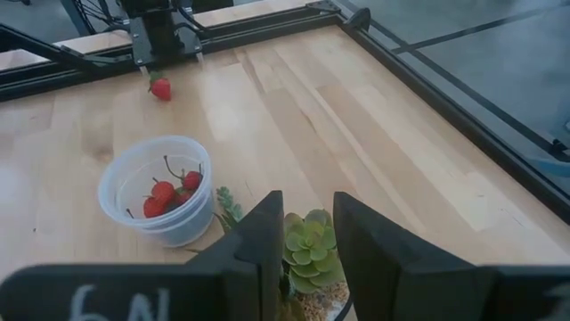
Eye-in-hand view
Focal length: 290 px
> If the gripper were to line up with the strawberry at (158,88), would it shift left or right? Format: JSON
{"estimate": "left"}
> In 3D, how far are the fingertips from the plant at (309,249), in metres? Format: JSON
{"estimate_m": 0.136}
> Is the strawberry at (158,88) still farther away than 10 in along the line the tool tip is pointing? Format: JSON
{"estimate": true}
